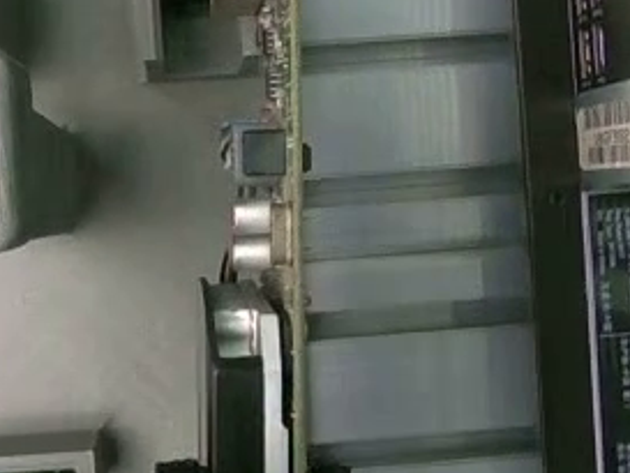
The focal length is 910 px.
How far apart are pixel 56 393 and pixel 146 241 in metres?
0.05

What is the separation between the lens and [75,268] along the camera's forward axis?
0.856 feet

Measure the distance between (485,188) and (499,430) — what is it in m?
0.07

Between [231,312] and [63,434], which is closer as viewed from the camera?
[231,312]

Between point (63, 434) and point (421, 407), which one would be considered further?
point (421, 407)

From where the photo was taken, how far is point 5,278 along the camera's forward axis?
25.8 centimetres

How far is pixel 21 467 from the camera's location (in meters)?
0.24

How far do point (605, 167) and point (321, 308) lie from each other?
3.49 inches

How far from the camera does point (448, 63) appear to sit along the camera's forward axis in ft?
0.91

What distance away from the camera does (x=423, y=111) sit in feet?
0.91

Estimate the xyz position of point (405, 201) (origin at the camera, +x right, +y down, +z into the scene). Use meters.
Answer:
(0.026, -0.010, 0.278)

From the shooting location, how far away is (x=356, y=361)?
278mm

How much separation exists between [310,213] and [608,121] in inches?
3.38

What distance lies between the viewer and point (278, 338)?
0.478 ft

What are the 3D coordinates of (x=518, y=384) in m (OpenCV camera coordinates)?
(0.061, 0.045, 0.285)

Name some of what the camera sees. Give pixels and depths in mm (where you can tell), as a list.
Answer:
- gpu (257,185)
- grey parts tray (51,347): 261 mm

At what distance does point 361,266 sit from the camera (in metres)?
0.28
